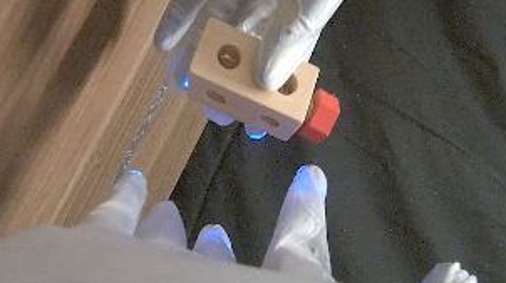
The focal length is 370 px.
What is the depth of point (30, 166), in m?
0.257
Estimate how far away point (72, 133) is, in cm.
28.5
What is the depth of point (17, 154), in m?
0.238
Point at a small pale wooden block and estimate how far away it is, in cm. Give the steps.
Pixel: (225, 89)
Edge pixels: (194, 54), (309, 106)
Apparent size = √((309 - 194)² + (106 - 54)²) = 126 px
Real size ≈ 6.1 cm
Depth = focal length × real size / apparent size = 370 × 6.1 / 126 = 17.9 cm
